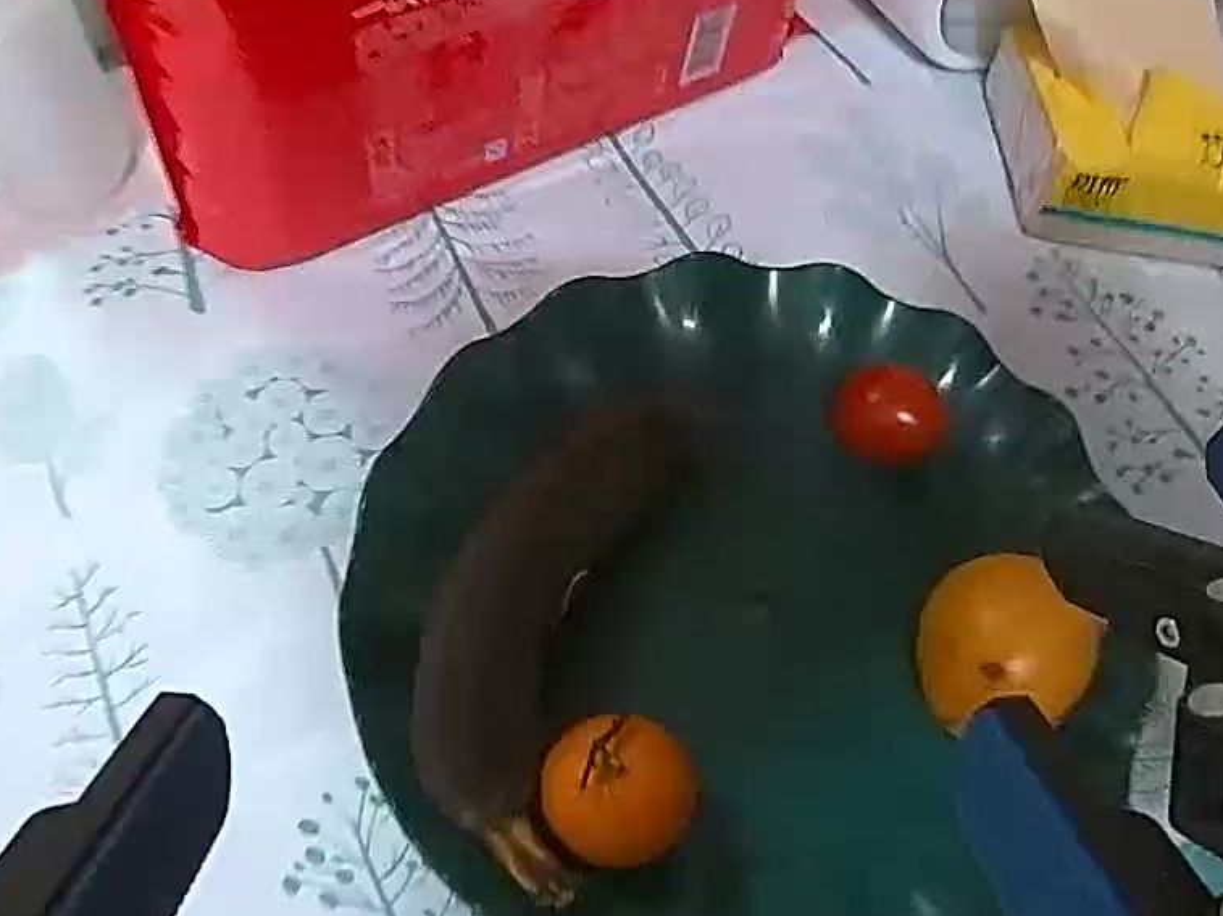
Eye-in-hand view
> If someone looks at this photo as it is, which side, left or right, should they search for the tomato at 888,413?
right
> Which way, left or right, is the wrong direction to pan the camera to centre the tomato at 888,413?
left
